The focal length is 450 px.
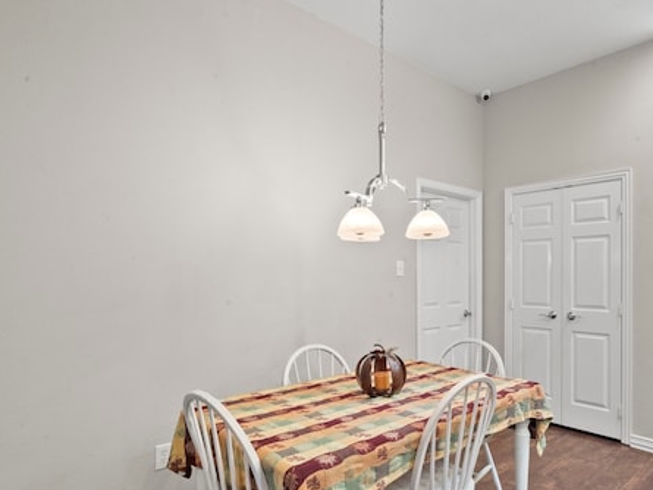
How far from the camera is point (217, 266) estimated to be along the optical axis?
256cm

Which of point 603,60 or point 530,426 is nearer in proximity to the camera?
point 530,426

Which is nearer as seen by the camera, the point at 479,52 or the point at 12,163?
the point at 12,163

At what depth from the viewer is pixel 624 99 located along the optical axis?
3.18m

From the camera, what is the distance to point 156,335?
235 cm

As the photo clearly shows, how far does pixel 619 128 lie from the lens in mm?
3198

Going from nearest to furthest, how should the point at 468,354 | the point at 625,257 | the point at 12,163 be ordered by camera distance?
the point at 12,163, the point at 625,257, the point at 468,354

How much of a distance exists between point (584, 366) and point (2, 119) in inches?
153

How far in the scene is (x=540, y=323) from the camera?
3620 millimetres

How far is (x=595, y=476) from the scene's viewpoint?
2.57m

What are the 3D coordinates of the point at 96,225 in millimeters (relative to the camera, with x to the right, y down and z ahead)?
(-1046, -84, 2223)

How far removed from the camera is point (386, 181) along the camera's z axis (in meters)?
2.05

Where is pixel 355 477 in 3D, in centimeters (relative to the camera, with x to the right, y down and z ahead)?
(9, 73, 137)

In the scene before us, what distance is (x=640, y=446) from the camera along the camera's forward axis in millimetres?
2926

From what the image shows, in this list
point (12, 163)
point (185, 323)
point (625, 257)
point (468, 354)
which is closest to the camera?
point (12, 163)

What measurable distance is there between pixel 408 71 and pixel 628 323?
258 centimetres

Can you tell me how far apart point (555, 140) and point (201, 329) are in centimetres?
312

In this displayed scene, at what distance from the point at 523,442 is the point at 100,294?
213cm

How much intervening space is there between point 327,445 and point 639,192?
300cm

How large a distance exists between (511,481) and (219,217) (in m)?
2.35

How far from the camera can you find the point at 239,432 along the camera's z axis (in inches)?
52.9

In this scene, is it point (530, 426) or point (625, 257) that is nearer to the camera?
point (530, 426)

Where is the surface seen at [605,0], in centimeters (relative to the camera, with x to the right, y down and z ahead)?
(172, -151, 265)
